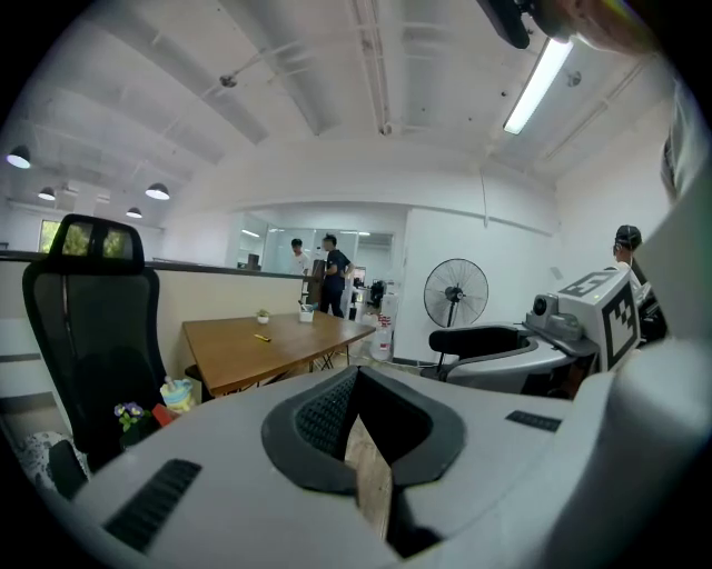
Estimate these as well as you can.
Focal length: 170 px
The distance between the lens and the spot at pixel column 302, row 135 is 240.1 cm.
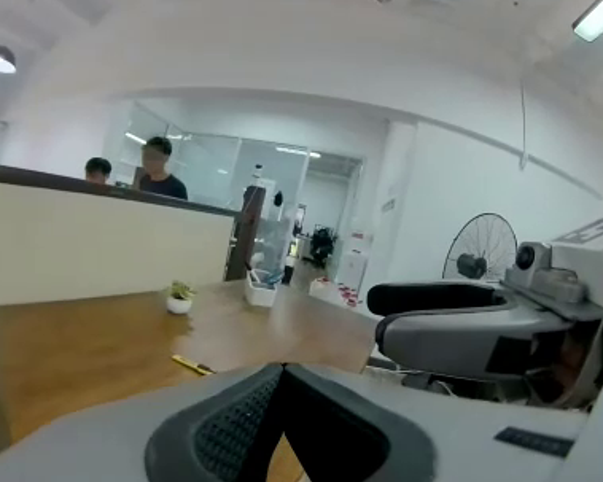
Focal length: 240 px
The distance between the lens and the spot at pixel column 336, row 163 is 440.8 cm.
